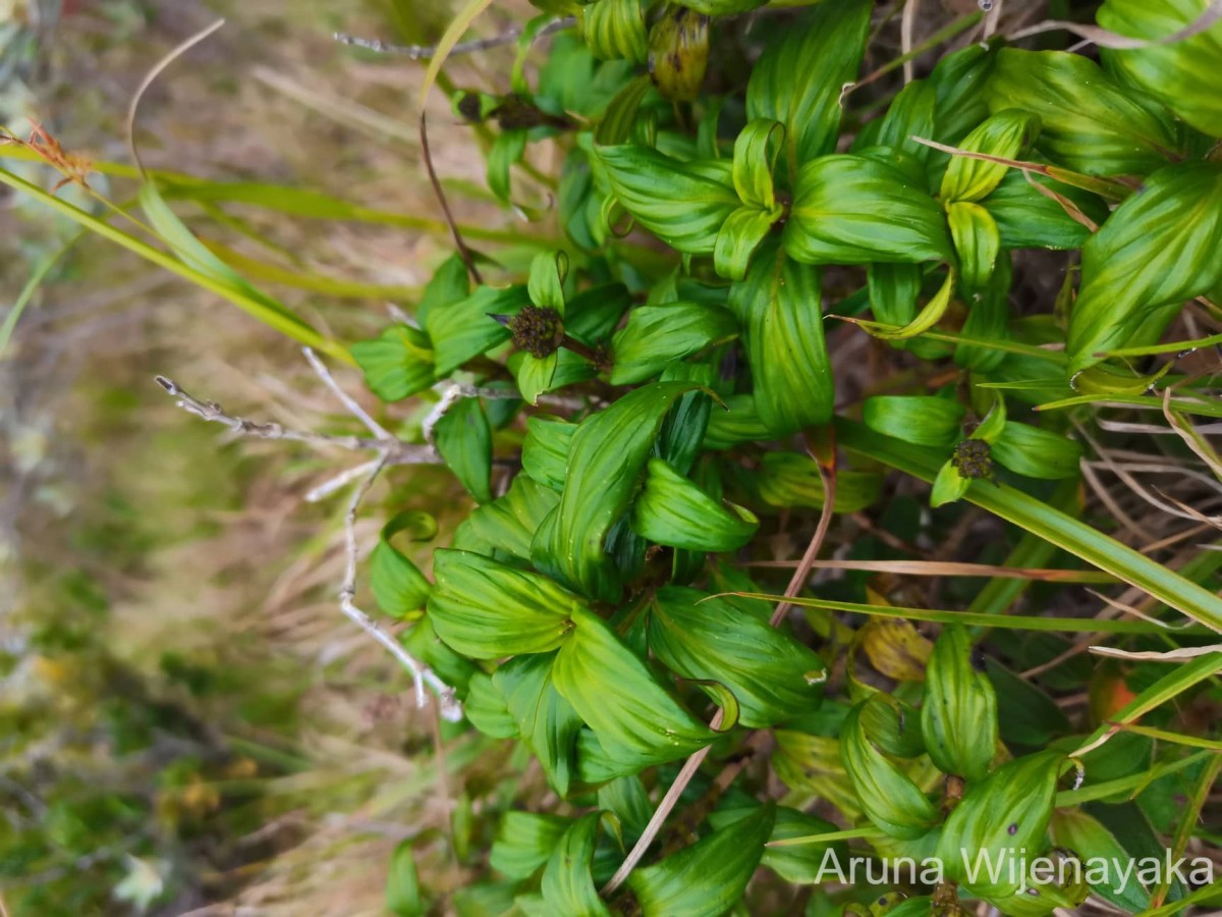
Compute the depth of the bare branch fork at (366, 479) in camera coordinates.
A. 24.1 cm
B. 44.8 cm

A. 24.1 cm

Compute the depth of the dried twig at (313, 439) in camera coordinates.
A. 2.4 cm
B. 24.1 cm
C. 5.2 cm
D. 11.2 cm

B. 24.1 cm

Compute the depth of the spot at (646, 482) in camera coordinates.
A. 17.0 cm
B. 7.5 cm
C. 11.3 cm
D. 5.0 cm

A. 17.0 cm

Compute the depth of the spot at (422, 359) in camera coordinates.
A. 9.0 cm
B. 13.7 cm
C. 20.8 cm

C. 20.8 cm

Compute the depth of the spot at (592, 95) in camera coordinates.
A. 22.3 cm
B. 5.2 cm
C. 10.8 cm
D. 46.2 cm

A. 22.3 cm

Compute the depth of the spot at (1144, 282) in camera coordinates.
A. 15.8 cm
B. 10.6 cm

A. 15.8 cm

